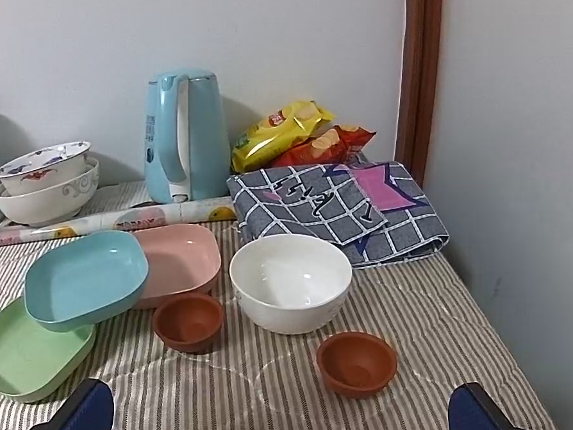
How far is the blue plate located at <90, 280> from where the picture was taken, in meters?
0.413 meters
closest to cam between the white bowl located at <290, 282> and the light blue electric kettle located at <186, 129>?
the white bowl
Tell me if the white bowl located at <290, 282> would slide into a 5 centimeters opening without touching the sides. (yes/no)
no
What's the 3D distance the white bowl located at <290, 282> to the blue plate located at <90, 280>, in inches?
9.0 inches
